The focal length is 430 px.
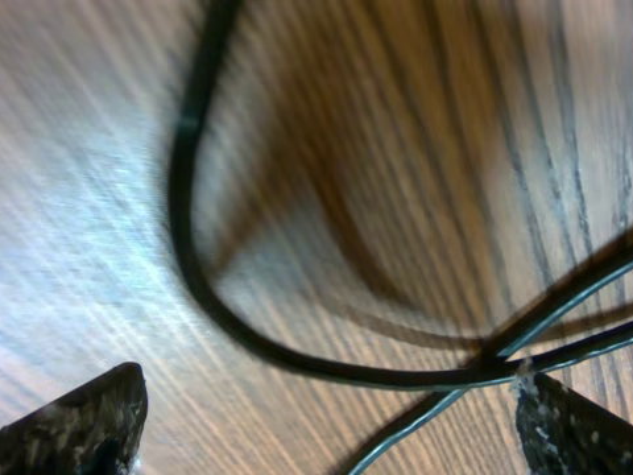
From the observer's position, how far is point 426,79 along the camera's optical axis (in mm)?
80

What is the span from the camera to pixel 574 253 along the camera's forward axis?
95 millimetres

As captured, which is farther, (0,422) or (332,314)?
(0,422)

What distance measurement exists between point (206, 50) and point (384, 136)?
3.8 centimetres

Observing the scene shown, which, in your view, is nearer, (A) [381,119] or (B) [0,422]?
(A) [381,119]

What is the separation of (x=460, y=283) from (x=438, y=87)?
0.046 m

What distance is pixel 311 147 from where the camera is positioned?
8.9 cm

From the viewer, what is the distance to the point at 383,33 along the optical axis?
0.076m

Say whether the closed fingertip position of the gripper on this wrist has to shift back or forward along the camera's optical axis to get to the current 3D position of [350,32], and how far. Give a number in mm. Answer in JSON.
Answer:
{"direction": "back", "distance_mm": 18}

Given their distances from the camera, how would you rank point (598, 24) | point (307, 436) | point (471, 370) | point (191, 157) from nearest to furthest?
point (598, 24), point (191, 157), point (471, 370), point (307, 436)

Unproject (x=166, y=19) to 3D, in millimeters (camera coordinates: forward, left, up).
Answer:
(79, 27, 40)

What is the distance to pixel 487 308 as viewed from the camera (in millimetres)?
104

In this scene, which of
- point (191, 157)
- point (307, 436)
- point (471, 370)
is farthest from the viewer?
point (307, 436)

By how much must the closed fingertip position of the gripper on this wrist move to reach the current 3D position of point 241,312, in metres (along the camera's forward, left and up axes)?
(0.018, 0.023, 0.014)

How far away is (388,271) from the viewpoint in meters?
0.102

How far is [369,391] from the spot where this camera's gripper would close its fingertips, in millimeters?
33

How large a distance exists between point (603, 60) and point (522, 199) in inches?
1.16

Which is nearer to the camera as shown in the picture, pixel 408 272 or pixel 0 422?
pixel 408 272

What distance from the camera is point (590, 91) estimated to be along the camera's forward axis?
77 mm

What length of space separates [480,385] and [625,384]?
41 mm

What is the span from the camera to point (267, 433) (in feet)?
0.454

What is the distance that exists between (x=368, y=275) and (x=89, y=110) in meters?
0.070

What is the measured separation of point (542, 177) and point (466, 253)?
23 millimetres

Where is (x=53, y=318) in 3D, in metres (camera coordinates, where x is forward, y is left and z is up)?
(0.121, 0.072, -0.022)

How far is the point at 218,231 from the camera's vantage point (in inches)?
3.98

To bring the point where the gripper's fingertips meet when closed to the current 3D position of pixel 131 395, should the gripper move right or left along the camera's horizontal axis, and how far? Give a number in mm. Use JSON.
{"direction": "left", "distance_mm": 43}

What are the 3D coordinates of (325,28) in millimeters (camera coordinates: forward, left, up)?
(77, -2, 38)
